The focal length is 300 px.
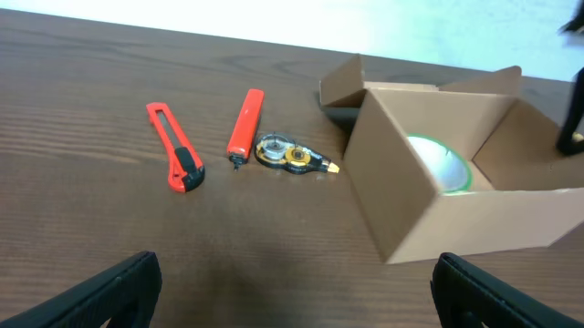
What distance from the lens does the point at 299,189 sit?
12.29 inches

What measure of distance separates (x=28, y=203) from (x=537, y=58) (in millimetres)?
907

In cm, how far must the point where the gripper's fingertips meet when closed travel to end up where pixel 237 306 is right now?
14.7

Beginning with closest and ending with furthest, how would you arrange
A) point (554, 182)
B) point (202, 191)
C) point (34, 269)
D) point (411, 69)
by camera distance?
point (34, 269) → point (202, 191) → point (554, 182) → point (411, 69)

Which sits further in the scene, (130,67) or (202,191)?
(130,67)

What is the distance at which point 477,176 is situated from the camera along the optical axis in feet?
1.236

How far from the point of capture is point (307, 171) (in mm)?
329

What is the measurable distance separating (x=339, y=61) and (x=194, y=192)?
15.89 inches

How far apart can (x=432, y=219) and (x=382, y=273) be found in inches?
2.68

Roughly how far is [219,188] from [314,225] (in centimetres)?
10.0

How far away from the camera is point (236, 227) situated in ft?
0.872

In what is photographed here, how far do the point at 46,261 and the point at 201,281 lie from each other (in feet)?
0.377

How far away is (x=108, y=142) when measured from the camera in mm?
316

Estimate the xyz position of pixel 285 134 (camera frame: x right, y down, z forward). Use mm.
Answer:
(-12, -38, 374)

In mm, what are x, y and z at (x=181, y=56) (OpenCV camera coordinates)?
(-185, -177, 480)

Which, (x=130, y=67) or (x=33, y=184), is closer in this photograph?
(x=33, y=184)

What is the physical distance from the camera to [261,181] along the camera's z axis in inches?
12.24

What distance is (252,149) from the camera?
344 millimetres

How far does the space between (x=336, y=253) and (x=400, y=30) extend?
505 millimetres

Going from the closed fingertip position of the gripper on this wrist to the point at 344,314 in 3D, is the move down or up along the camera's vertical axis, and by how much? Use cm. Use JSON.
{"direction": "down", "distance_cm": 8.1}

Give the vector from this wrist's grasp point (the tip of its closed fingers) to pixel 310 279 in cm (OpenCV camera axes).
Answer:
(1.4, 6.0, 14.7)

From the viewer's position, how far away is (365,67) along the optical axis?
565mm

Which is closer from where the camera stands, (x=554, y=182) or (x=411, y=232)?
(x=411, y=232)

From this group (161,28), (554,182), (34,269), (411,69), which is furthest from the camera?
(411,69)

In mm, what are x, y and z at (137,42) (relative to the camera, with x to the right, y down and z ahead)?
(-263, -205, 492)

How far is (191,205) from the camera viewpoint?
27.5 centimetres

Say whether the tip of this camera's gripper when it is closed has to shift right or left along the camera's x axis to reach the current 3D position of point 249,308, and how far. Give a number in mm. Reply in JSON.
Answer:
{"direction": "left", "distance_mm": 32}
